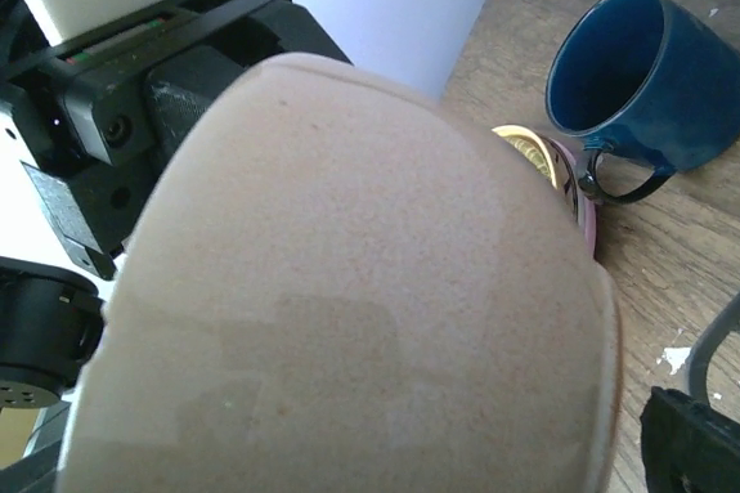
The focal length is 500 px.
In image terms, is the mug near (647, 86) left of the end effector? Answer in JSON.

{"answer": false}

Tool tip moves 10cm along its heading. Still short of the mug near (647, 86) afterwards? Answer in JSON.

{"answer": true}

